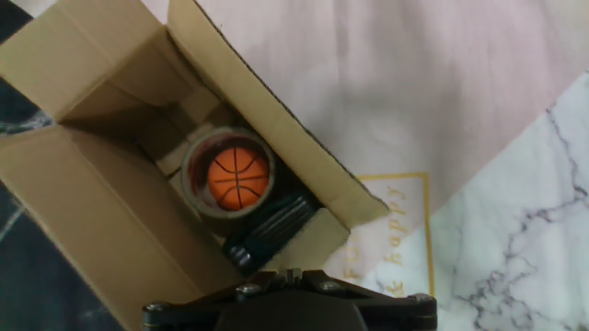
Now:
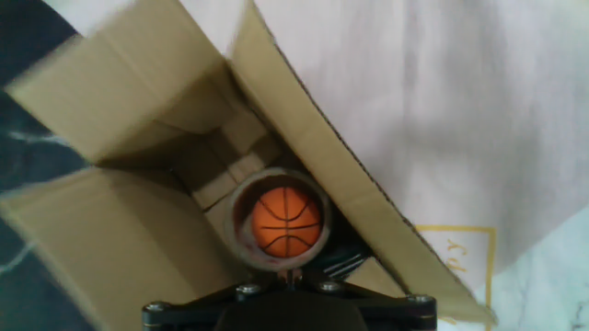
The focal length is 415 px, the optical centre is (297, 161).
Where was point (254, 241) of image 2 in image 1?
[212, 199]
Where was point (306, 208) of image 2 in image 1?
[254, 162]
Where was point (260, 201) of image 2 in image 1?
[215, 161]
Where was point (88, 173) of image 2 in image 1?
[50, 129]
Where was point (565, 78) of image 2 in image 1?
[478, 38]
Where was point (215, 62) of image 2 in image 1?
[157, 30]
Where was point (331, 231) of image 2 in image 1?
[275, 178]
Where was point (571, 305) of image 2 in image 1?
[502, 237]
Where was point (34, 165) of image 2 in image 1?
hidden
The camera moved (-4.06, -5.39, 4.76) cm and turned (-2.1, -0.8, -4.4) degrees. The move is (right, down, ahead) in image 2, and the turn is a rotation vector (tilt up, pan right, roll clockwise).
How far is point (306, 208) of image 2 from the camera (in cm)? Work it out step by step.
In image 1: (254, 162)
Lens distortion: small
With the camera's turn undone = (254, 162) rotated by (2.1, 0.8, 4.4) degrees = (260, 144)
Shift in y = 144 - 208 = -64 px
Pixels from centre = 144 - 161 = -17 px
Depth = (focal length * move down - pixels from centre * move ahead) / shift = (415 * (-5.39) - (-17) * 4.76) / (-64) = (-2236.85 - (-80.92)) / (-64) = -2155.93 / (-64) = 33.7 cm
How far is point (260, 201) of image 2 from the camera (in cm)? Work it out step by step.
In image 1: (215, 161)
Lens distortion: small
With the camera's turn undone = (215, 161) rotated by (2.1, 0.8, 4.4) degrees = (222, 140)
Shift in y = 140 - 201 = -61 px
Pixels from centre = 140 - 161 = -21 px
Depth = (focal length * move down - pixels from centre * move ahead) / shift = (415 * (-5.39) - (-21) * 4.76) / (-61) = (-2236.85 - (-99.96)) / (-61) = -2136.89 / (-61) = 35.0 cm
